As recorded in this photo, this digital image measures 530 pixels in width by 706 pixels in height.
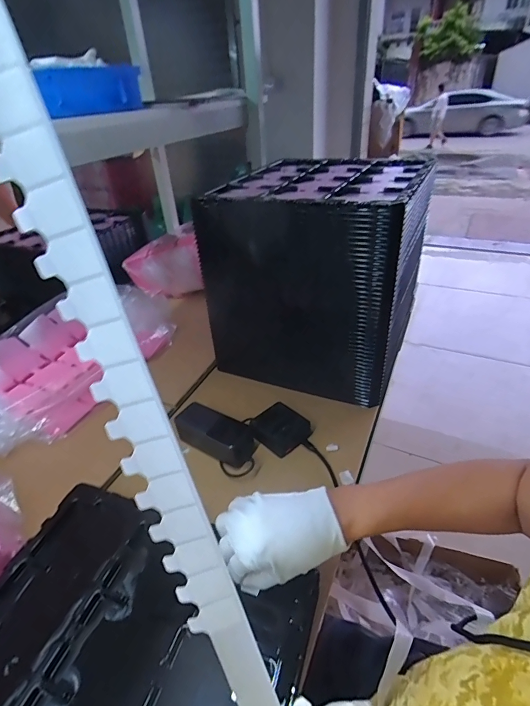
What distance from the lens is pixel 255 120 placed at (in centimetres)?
93.9

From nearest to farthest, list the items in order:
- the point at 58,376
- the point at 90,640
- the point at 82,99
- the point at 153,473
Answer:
the point at 153,473 < the point at 90,640 < the point at 82,99 < the point at 58,376

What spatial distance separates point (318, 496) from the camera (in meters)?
0.390

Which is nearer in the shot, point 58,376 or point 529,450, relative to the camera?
point 58,376

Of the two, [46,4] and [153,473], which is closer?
[153,473]

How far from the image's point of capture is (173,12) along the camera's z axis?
0.951 meters

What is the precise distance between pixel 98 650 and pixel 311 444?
371 mm

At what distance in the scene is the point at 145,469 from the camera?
0.189 m

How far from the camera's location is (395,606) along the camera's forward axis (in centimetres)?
79.4

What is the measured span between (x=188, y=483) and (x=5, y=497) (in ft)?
1.291

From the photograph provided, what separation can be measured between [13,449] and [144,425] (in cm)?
56.6

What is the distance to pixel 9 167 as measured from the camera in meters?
0.154

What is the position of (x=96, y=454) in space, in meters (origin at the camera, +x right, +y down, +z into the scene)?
(-0.280, 0.169, 0.626)

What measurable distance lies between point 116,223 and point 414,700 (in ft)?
3.989

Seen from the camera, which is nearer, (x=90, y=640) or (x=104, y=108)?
(x=90, y=640)

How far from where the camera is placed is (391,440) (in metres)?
1.877

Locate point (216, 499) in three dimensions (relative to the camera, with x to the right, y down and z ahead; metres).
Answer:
(-0.072, 0.217, 0.562)

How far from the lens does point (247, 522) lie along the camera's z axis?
37.3 cm

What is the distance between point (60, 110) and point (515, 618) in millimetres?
814

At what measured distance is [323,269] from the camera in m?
0.618

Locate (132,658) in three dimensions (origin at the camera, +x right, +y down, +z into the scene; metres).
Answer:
(-0.128, 0.295, 0.365)

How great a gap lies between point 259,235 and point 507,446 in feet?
5.845

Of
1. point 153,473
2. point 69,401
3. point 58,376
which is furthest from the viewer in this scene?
point 58,376
